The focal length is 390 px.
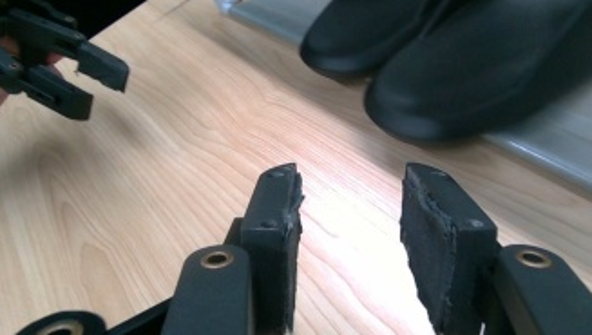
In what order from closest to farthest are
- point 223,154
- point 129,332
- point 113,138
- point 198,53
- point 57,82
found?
point 129,332
point 57,82
point 223,154
point 113,138
point 198,53

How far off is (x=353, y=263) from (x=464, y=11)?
18.5cm

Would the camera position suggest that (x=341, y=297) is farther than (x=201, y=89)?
No

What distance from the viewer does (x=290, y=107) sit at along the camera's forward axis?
316mm

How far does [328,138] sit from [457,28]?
11.2cm

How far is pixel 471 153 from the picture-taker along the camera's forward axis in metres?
0.236

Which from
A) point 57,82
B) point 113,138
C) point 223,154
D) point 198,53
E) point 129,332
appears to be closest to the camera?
point 129,332

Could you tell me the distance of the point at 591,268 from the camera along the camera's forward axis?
0.175 metres

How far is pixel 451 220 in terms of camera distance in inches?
2.93

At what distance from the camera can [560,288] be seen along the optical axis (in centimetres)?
5.9

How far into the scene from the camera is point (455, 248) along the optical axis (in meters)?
0.072

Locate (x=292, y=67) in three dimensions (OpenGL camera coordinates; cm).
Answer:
(-0.2, 8.7, -34.8)

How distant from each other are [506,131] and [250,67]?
0.754 feet

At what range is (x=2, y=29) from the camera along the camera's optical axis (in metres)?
0.297

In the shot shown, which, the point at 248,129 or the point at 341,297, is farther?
the point at 248,129

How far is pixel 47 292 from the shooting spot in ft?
0.931

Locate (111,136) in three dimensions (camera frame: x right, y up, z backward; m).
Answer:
(-0.171, 0.029, -0.377)

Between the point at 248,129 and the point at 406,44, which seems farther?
the point at 248,129

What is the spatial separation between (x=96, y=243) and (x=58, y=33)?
0.160 m

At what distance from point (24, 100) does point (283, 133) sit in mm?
363

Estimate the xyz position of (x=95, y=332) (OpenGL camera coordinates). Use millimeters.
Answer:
(-29, -24, -57)

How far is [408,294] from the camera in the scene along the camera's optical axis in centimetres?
19.8
